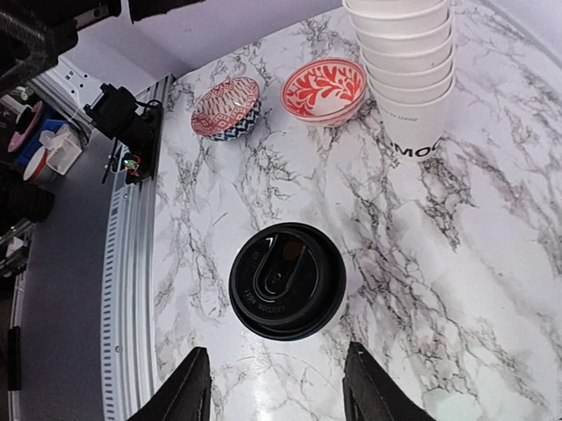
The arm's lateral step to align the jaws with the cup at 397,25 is 8.6 centimeters to the right.
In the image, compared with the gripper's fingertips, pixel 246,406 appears lower.
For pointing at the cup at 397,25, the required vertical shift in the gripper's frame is up.
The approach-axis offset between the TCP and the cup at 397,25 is 15.0 centimeters.
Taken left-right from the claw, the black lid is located 0.9 centimeters to the right.
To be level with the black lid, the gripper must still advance 10.4 centimeters.
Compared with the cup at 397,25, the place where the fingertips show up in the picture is lower.
